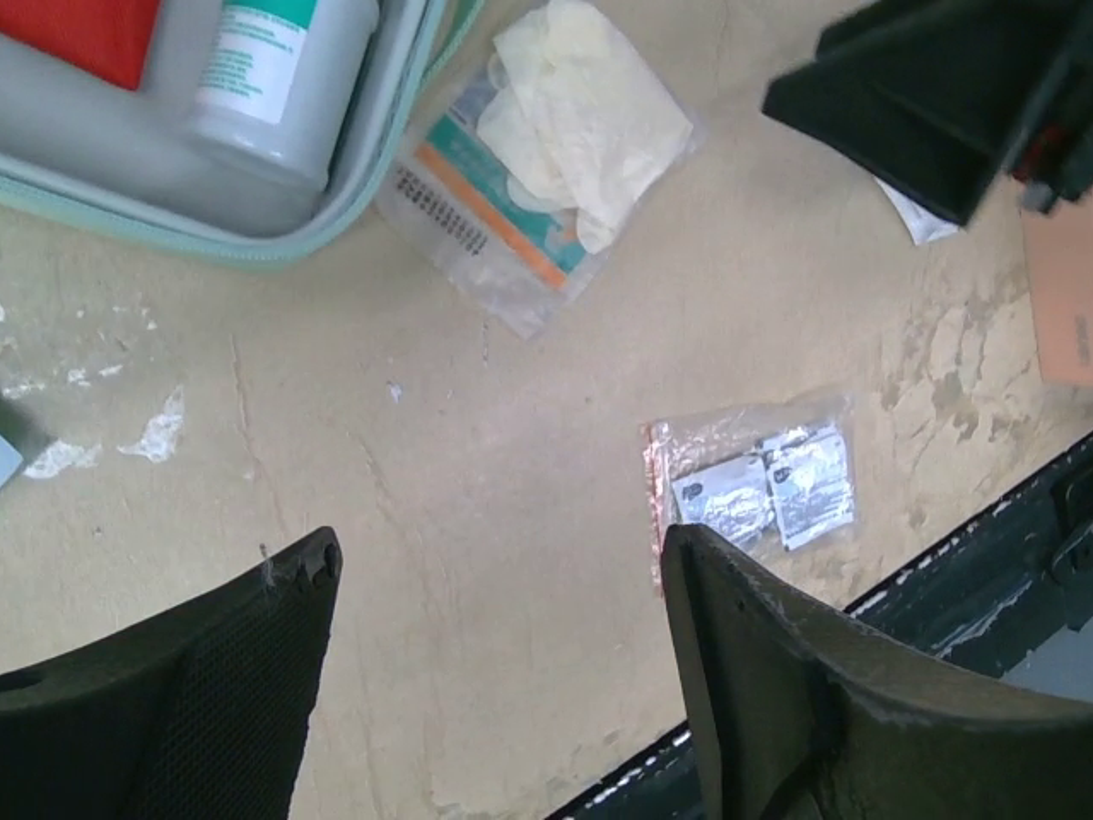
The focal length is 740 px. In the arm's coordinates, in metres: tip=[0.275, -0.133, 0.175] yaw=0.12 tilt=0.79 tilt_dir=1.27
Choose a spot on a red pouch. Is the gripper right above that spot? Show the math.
Red pouch: pixel (93, 33)
Going straight down, the gripper lands at: (376, 432)
Offset right in the picture: about -0.088 m
Offset up in the picture: about 0.130 m
Picture right, in the arm's axes = (cos(yaw), sin(yaw)) = (cos(0.12), sin(0.12)) = (0.993, 0.120)
Picture up, in the arm's axes = (-sin(yaw), cos(yaw)) = (-0.120, 0.993)
Move = offset right * picture right + offset up * picture up = -0.088 * (0.993, 0.120) + 0.130 * (-0.120, 0.993) = (-0.103, 0.119) m
Target = tip + move = (0.275, -0.133) + (-0.103, 0.119) = (0.172, -0.014) m
Length of the move = sqrt((-0.103)^2 + 0.119^2) = 0.157 m
Lined up (within 0.02 m)? 0.157 >= 0.02, so no
